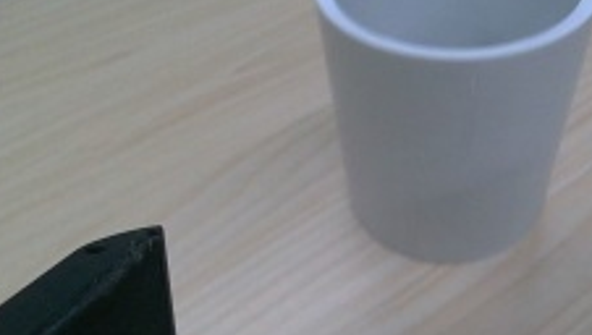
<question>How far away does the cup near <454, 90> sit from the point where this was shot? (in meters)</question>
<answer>0.148 m</answer>
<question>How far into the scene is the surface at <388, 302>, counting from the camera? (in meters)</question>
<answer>0.202 m</answer>
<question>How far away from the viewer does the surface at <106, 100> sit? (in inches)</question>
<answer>12.2 in</answer>
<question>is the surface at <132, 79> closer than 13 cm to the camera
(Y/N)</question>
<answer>N</answer>
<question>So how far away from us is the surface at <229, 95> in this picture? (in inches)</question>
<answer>11.7 in</answer>
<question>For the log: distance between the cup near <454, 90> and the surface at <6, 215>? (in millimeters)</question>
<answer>206 mm</answer>
